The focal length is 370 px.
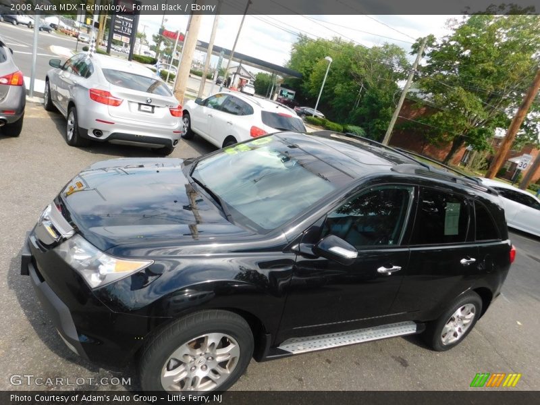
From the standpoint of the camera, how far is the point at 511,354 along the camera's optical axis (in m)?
4.18

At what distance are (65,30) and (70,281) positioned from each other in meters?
79.8

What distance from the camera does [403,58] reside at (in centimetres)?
4200

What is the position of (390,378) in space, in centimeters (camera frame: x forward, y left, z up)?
(319, -103, -151)

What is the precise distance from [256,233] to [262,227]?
0.10 meters

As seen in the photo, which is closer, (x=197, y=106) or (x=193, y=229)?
(x=193, y=229)

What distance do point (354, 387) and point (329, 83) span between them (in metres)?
53.4

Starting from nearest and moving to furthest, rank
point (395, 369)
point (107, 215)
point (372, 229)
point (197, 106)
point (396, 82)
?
point (107, 215)
point (372, 229)
point (395, 369)
point (197, 106)
point (396, 82)

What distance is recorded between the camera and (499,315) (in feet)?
17.0

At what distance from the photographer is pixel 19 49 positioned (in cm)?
1814

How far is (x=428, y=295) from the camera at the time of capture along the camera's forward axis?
3221 mm

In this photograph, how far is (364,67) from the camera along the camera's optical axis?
44125 millimetres

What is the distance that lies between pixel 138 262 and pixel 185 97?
71.7ft

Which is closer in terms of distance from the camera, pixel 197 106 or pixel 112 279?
pixel 112 279

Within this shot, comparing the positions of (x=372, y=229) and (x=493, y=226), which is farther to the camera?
(x=493, y=226)

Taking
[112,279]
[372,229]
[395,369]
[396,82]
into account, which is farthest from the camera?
[396,82]

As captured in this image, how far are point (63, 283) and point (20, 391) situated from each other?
2.30 feet

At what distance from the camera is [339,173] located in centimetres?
287

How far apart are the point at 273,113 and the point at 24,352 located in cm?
697

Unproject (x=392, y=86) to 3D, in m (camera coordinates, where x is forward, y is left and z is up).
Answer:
(39.59, -13.03, 12.39)

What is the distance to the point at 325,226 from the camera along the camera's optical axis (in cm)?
257

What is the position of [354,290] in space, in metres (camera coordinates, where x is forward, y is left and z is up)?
(2.72, -0.62, -0.64)

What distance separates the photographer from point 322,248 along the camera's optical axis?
2.37 meters
